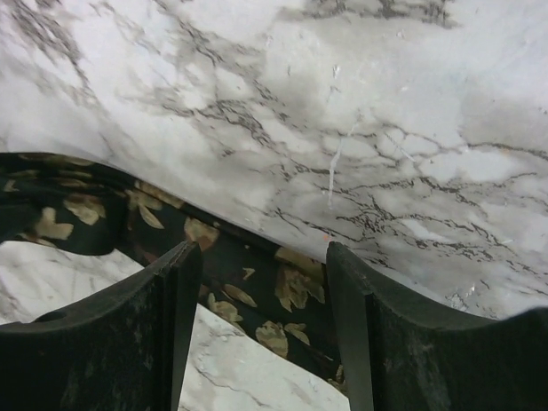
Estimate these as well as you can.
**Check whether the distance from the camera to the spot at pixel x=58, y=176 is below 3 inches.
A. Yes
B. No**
B

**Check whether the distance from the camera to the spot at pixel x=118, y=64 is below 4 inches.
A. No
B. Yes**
A

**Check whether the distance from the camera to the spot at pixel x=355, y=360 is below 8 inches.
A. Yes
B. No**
A

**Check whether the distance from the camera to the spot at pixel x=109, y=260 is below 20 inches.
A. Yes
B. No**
A

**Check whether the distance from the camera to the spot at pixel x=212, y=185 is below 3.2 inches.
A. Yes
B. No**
B

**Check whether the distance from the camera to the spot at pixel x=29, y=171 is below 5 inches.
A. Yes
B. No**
B

